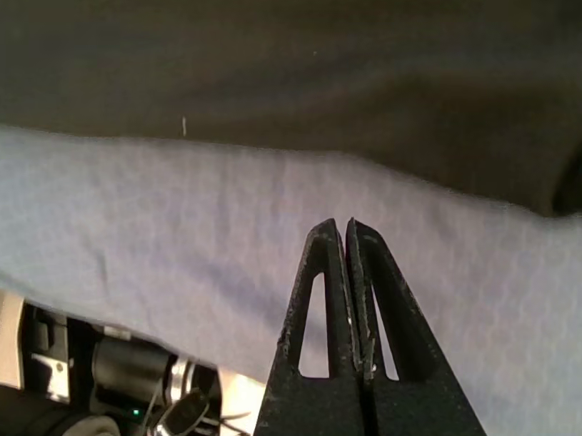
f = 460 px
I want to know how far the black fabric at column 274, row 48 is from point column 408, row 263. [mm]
80 millimetres.
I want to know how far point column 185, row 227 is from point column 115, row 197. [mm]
31 millimetres.
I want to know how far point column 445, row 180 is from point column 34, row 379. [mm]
734 millimetres.
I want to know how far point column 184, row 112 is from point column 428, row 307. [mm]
105 millimetres.
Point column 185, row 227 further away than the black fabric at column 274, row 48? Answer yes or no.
Yes.
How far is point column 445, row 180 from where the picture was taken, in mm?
141 millimetres.
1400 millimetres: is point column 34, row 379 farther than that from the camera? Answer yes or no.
No.
